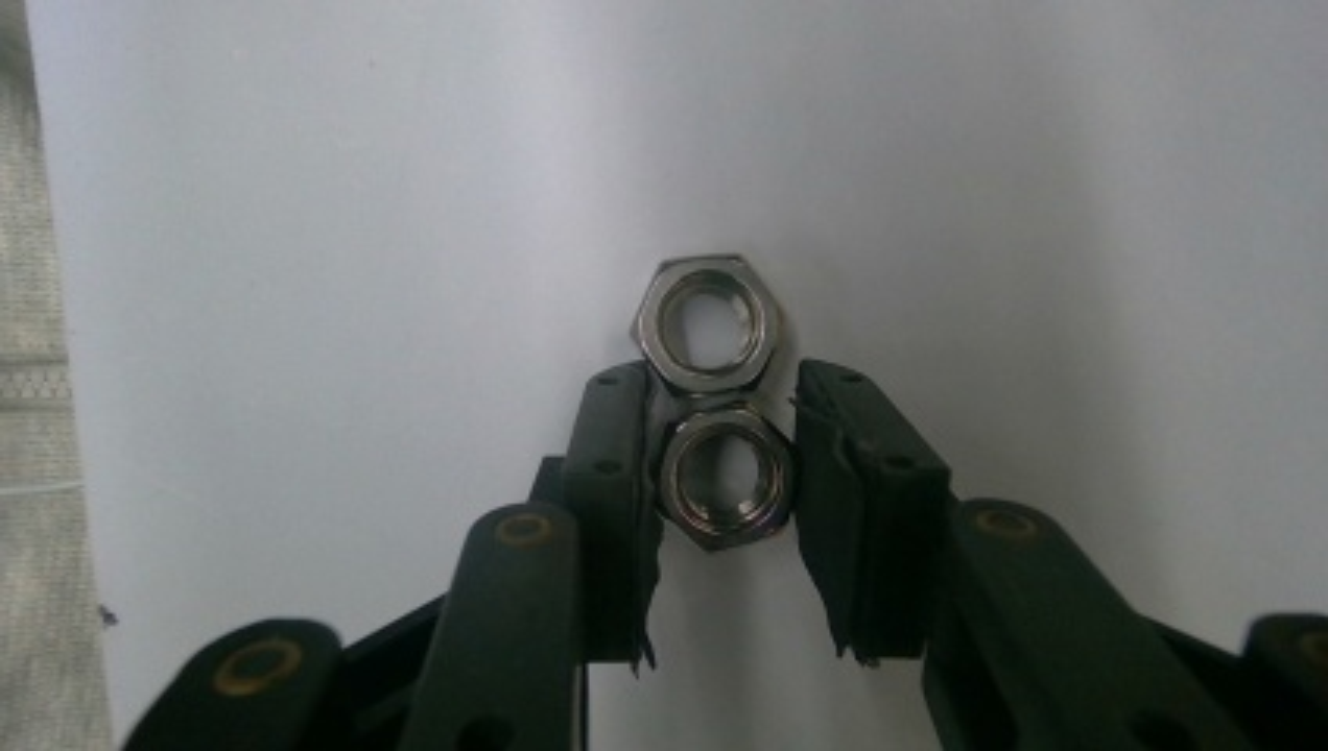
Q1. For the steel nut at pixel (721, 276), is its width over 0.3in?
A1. Yes.

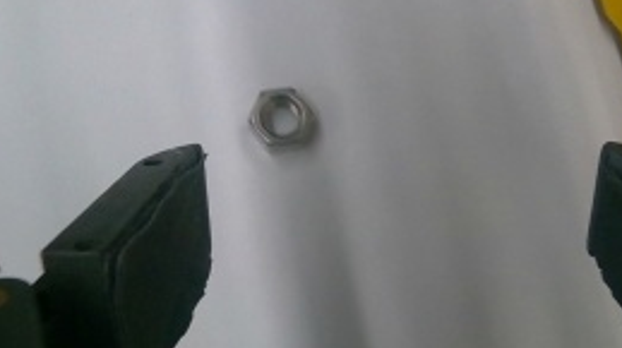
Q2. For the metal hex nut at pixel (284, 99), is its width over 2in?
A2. No.

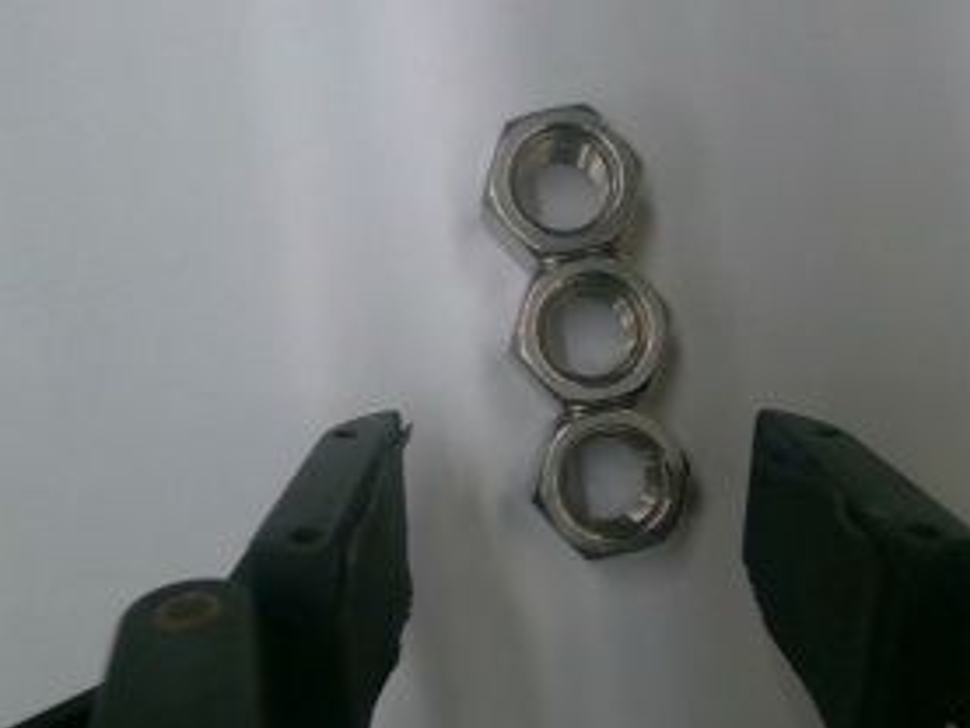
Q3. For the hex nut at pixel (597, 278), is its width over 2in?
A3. No.

